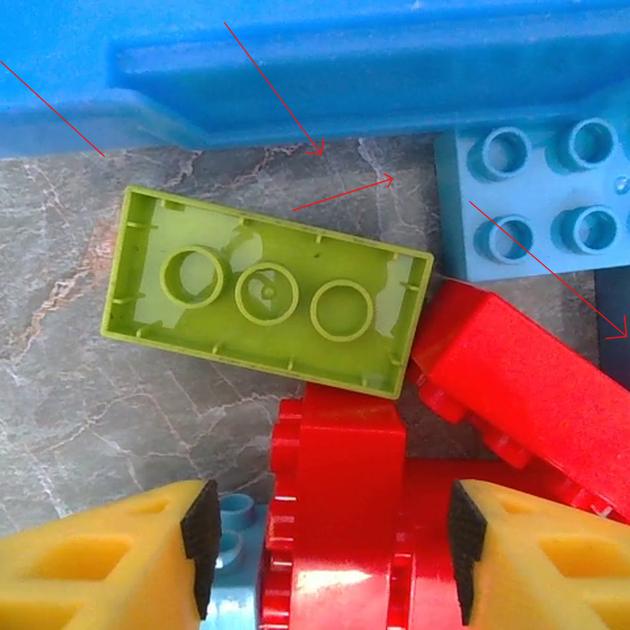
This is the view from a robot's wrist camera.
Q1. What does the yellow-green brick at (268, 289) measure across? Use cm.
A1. 3.1

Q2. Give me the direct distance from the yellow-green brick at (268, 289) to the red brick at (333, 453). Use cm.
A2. 3.7

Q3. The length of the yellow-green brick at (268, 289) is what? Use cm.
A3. 6.4

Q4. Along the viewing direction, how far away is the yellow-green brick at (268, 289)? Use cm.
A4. 10.8

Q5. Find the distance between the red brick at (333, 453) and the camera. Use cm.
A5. 9.3

